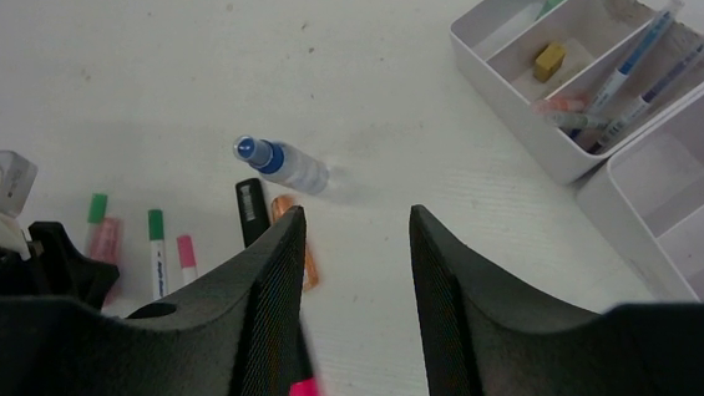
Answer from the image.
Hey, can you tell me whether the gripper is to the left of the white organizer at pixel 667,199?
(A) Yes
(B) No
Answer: (A)
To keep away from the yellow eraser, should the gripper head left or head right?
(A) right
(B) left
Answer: (B)
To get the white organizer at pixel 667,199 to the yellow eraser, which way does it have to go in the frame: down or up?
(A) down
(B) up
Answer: (B)
